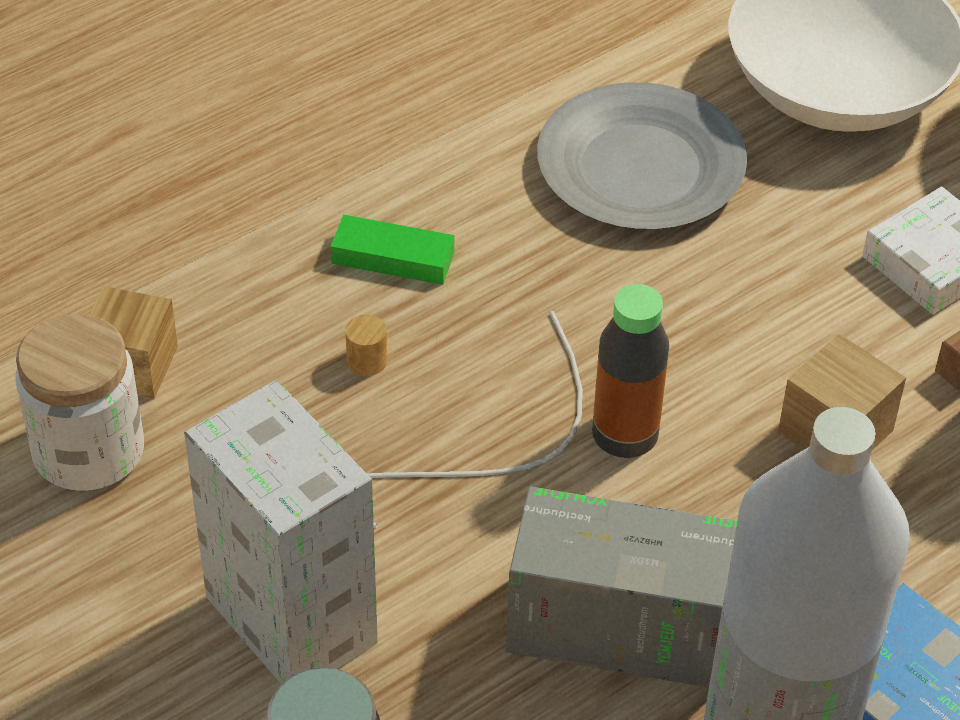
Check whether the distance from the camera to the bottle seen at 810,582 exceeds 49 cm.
Yes
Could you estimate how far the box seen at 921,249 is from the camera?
~158 cm
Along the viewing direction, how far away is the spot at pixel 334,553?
~129 cm
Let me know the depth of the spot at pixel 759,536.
~114 cm
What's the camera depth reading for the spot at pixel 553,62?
~268 cm
